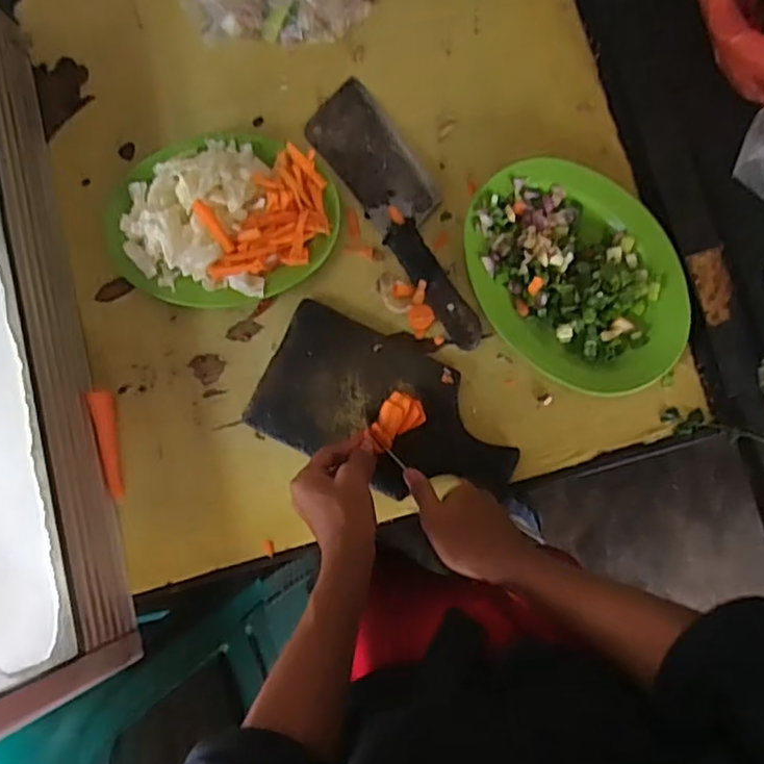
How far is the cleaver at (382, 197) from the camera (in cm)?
67.0
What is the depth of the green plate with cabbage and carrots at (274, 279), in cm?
68.0
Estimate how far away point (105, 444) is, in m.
0.655
